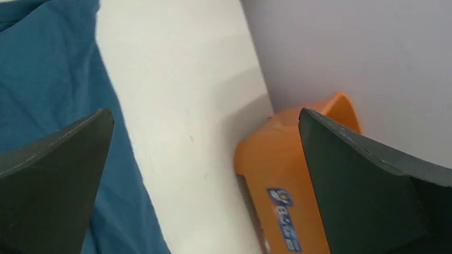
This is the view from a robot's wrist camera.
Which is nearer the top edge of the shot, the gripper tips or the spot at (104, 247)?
The gripper tips.
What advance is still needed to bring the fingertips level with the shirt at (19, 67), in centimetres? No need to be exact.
14 centimetres.
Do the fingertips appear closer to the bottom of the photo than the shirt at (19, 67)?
Yes.
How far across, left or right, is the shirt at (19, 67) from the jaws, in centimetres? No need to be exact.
Left: 19 centimetres.
